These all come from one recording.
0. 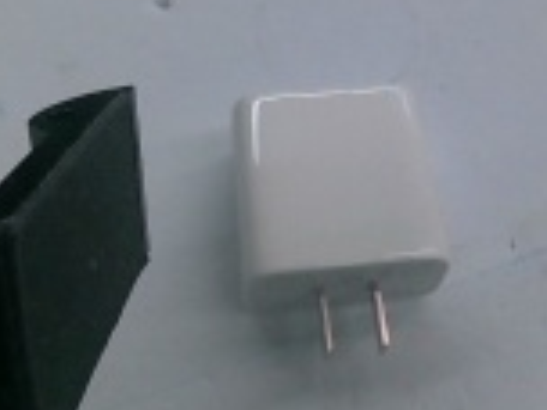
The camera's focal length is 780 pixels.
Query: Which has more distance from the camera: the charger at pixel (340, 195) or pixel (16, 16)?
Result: Pixel (16, 16).
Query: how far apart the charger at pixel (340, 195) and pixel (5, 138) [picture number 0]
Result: 3.9 inches.
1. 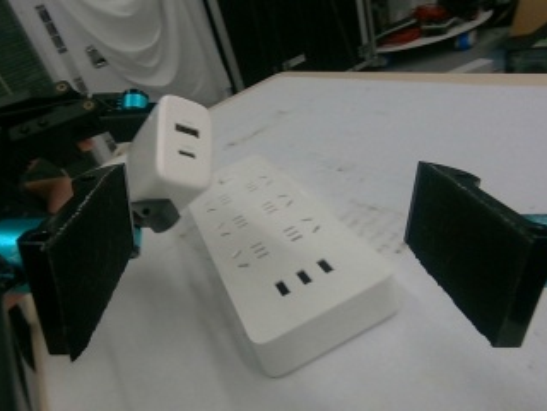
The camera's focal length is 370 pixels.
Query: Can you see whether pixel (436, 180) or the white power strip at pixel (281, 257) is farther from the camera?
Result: The white power strip at pixel (281, 257).
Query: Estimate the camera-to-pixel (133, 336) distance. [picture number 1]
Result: 9.9 inches.
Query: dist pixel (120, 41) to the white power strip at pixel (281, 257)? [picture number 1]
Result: 67.6 inches.
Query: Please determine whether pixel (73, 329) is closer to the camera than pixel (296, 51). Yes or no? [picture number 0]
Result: Yes.
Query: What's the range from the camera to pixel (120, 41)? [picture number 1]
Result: 63.3 inches.
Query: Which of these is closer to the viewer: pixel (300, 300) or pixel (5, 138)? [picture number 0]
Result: Pixel (300, 300).
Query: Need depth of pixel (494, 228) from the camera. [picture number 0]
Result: 8.2 inches.
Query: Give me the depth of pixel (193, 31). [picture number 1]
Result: 66.9 inches.
